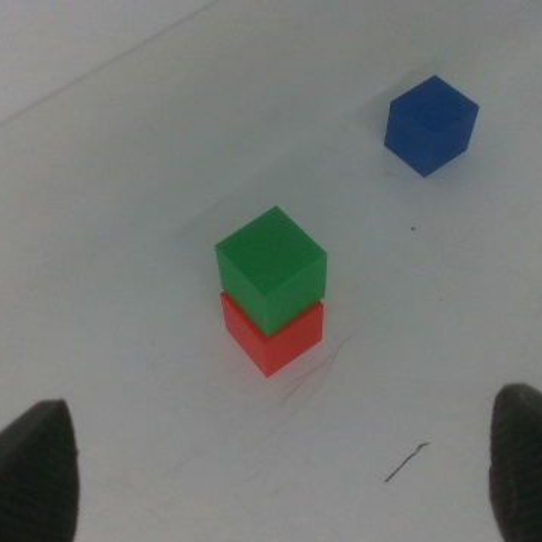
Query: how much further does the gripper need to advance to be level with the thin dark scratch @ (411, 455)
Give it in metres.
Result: about 0.27 metres
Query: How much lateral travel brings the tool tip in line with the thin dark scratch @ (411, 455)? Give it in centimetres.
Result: 9 centimetres to the right
